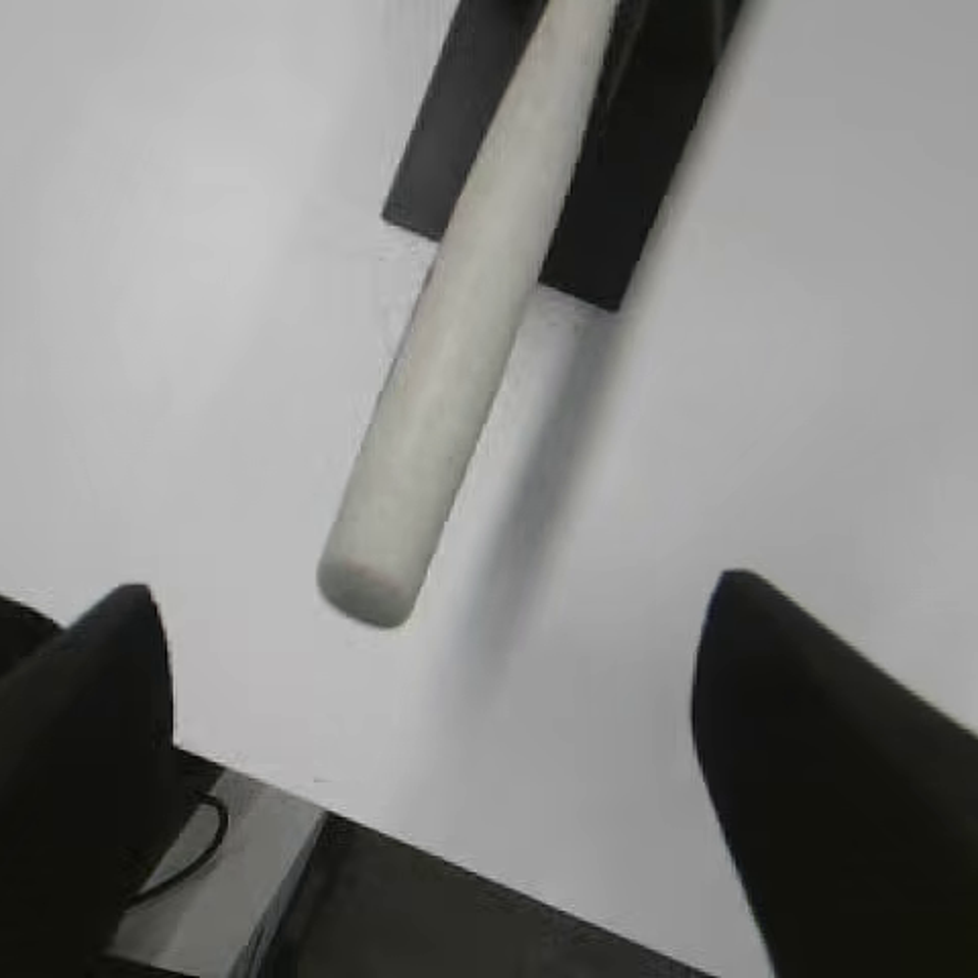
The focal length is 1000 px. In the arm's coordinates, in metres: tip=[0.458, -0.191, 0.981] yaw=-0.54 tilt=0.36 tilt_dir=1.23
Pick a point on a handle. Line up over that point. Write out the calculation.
Handle: at (455, 390)
Where the gripper would land: (473, 484)
Error right in the picture ~ 0.000 m
Error up in the picture ~ 0.031 m
Picture right, in the arm's axes = (cos(yaw), sin(yaw)) = (cos(-0.54), sin(-0.54)) = (0.858, -0.514)
Picture up, in the arm's axes = (-sin(yaw), cos(yaw)) = (0.514, 0.858)
Move = error right * picture right + error up * picture up = 0.000 * (0.858, -0.514) + 0.031 * (0.514, 0.858) = (0.016, 0.027) m
Goal = tip + move = (0.458, -0.191) + (0.016, 0.027) = (0.474, -0.164) m
Distance to move = sqrt(0.016**2 + 0.027**2) = 0.031 m
Lined up to begin with (within 0.02 m)? 0.031 >= 0.02, so no
